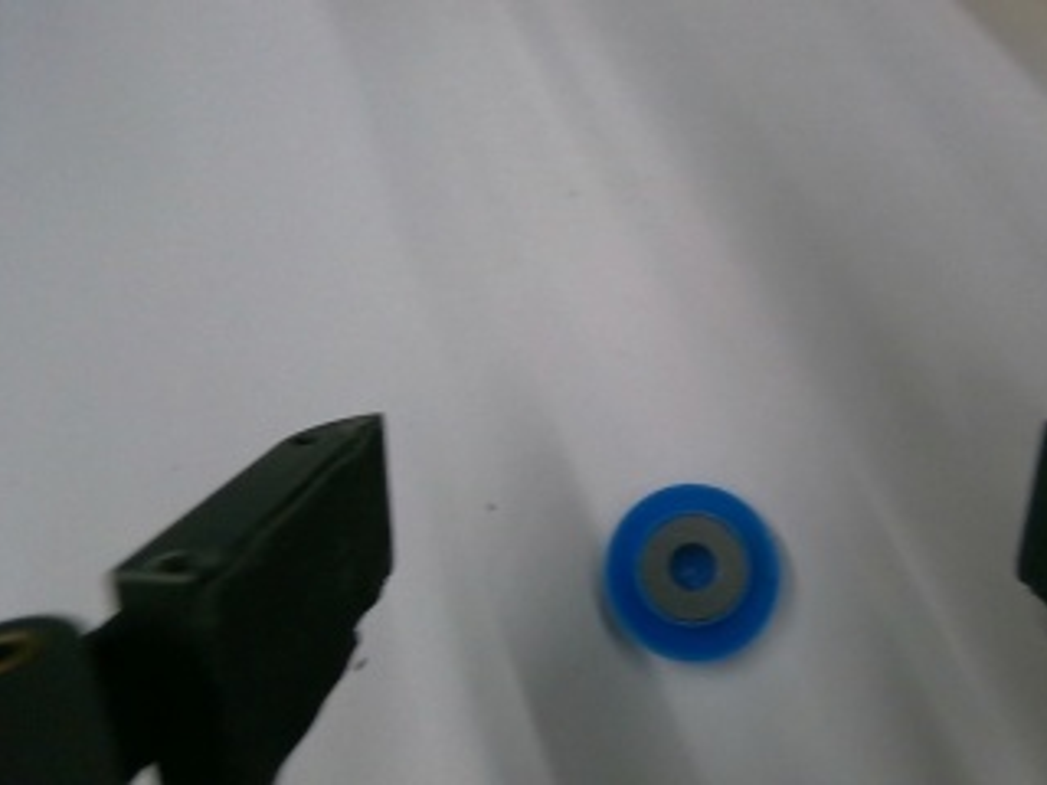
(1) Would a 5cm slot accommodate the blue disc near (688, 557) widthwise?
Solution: yep
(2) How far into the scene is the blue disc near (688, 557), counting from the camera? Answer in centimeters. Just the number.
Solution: 12.1
